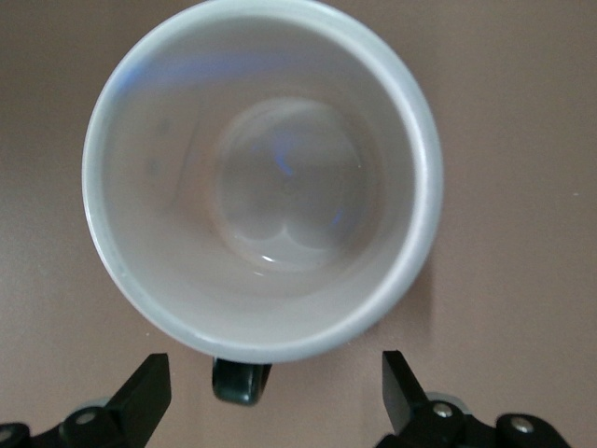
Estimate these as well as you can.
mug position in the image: (x=261, y=177)
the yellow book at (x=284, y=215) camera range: Not visible
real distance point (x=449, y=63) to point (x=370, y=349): 14 cm
